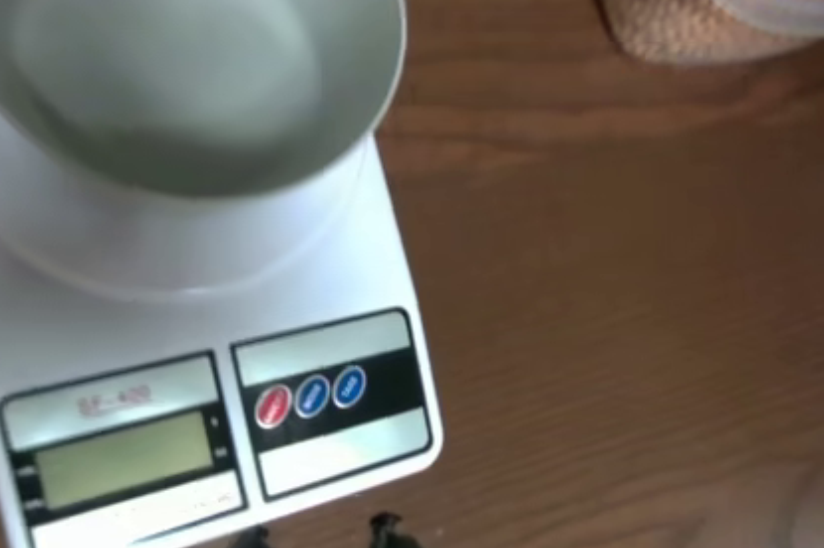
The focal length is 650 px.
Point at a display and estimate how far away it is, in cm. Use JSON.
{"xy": [100, 465], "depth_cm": 20.3}
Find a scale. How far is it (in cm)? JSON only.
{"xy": [193, 336], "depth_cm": 21.4}
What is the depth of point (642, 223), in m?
0.313
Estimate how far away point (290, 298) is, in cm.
22.6
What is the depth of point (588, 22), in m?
0.320
